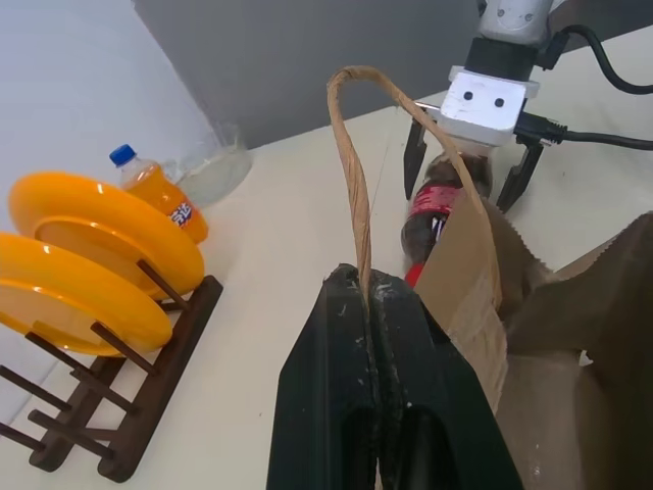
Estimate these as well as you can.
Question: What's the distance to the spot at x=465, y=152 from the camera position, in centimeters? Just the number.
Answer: 30.9

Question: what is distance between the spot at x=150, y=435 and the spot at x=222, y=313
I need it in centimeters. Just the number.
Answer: 12.8

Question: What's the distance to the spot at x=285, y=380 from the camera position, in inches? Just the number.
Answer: 2.6

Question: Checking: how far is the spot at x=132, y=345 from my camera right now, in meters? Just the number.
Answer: 0.358

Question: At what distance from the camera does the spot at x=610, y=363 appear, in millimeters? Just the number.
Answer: 215

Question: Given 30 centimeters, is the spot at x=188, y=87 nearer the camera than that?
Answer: No

